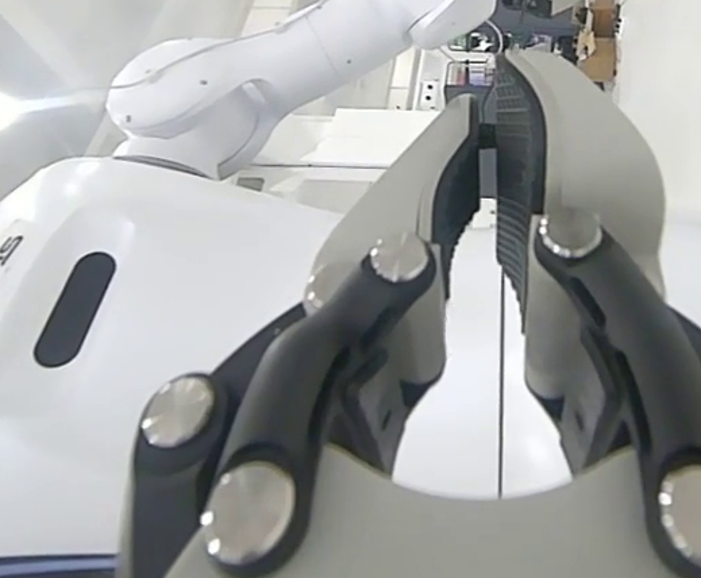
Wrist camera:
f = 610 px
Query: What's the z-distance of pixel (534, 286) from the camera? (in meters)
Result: 0.090
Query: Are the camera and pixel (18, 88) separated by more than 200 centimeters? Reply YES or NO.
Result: YES
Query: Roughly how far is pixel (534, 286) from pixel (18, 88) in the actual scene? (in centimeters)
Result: 548.8
